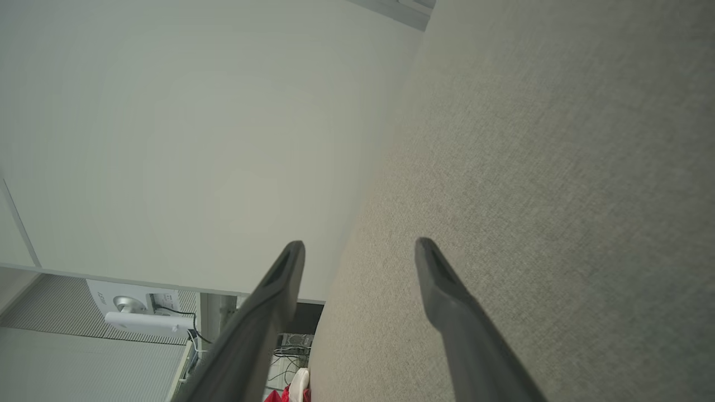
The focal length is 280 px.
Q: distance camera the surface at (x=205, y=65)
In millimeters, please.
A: About 621 mm.
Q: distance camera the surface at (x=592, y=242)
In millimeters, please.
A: About 128 mm.
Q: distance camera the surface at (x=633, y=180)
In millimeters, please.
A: About 116 mm.
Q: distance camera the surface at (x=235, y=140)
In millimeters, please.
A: About 713 mm.
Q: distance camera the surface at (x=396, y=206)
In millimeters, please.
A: About 324 mm.
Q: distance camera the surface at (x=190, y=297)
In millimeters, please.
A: About 1127 mm.
